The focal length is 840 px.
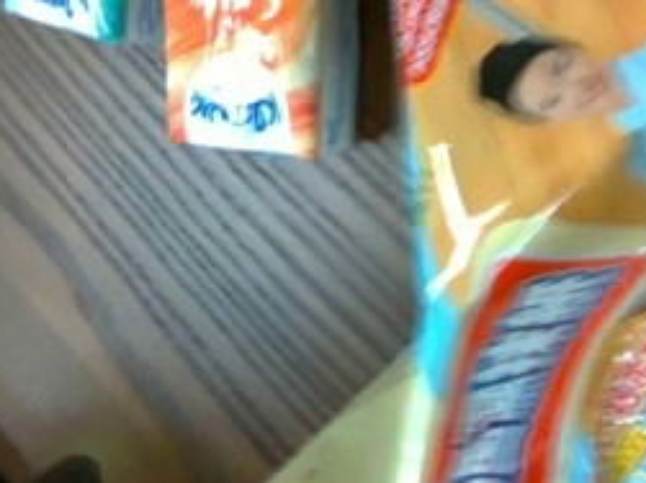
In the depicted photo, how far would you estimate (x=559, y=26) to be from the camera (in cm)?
14.7

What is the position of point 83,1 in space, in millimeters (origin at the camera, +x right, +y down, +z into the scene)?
(-68, -69, 241)

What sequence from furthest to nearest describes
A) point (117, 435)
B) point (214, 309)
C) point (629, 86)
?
point (117, 435) → point (214, 309) → point (629, 86)

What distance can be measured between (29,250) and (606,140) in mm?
241

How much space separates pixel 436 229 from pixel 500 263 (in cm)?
1.4

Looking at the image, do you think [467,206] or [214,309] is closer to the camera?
[467,206]

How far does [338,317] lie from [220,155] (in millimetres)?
63

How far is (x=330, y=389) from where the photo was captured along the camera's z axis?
0.259 metres

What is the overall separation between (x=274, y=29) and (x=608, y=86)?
0.301 ft

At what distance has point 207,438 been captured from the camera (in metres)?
0.293

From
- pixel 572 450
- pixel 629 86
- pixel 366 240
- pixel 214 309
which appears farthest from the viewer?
pixel 214 309

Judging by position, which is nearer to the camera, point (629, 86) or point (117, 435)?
point (629, 86)

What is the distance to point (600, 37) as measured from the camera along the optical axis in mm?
144

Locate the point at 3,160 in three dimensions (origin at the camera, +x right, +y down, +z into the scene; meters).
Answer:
(-0.118, -0.031, 0.320)

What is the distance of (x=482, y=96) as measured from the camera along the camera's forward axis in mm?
152

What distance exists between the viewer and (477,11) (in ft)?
0.506

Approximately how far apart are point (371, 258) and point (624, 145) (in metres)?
0.107

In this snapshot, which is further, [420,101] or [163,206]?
[163,206]

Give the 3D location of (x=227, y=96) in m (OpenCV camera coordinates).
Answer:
(-0.024, -0.038, 0.219)

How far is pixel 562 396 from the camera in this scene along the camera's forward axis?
180 millimetres

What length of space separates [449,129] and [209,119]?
90 mm

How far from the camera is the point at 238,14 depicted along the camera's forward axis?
8.27 inches

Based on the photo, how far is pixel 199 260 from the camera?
0.909 feet
